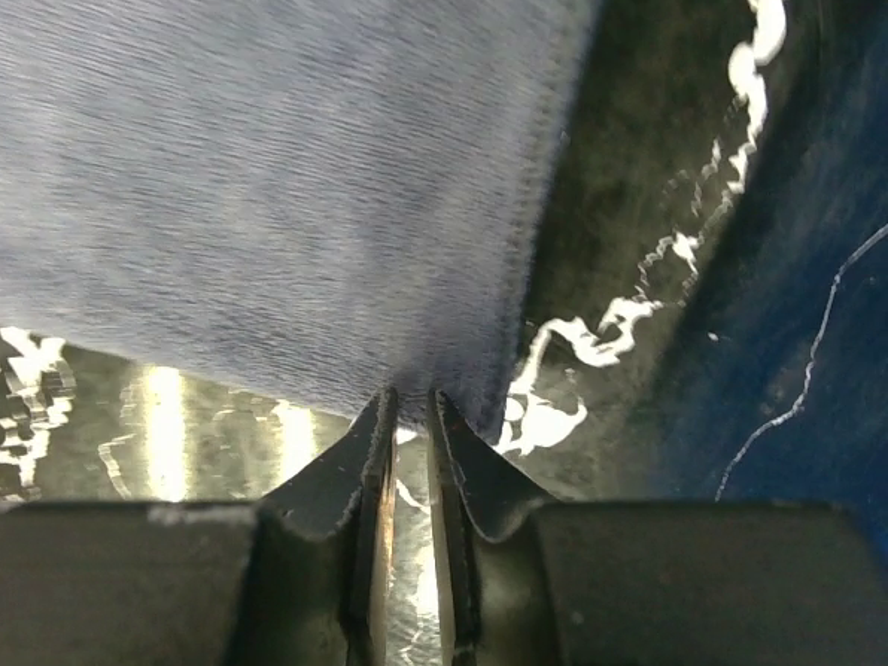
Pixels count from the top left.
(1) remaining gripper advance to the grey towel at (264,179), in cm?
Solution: 4 centimetres
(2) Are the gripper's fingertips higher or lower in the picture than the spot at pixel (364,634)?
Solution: higher
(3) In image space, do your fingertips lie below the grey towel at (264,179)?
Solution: yes
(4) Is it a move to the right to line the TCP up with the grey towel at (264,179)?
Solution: no
